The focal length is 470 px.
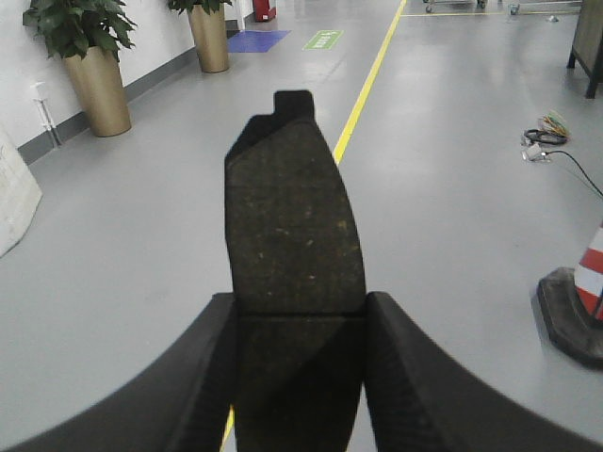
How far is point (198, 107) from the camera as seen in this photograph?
3.237 metres

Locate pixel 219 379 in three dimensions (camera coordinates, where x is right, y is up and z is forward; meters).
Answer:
(-0.016, -0.034, 0.094)

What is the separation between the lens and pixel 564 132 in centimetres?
238.1

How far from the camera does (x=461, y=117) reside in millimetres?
2748

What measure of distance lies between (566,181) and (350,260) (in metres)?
2.276

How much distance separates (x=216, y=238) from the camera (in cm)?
188.1

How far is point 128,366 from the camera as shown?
1373 millimetres

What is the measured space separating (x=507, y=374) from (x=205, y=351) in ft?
4.532

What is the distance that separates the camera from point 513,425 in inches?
2.65

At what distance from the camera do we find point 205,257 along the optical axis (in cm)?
178.0

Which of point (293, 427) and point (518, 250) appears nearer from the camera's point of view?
point (293, 427)

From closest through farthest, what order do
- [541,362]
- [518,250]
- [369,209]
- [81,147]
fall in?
[541,362]
[518,250]
[369,209]
[81,147]

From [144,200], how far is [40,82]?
1.079 metres

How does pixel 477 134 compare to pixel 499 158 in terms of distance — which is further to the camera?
pixel 477 134

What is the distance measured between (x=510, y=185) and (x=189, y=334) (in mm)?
2200

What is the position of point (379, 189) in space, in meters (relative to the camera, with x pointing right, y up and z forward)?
(0.363, 0.096, 2.125)

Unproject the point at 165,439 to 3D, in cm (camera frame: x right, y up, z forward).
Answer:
(-1.9, -3.2, 6.5)

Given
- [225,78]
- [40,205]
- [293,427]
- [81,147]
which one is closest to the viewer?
[293,427]

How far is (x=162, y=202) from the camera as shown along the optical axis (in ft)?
7.106

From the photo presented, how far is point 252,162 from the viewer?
4.54 inches

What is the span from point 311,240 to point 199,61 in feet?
13.547

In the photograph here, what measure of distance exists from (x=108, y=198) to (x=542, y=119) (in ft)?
7.382

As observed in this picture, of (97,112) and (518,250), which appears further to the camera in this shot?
(97,112)
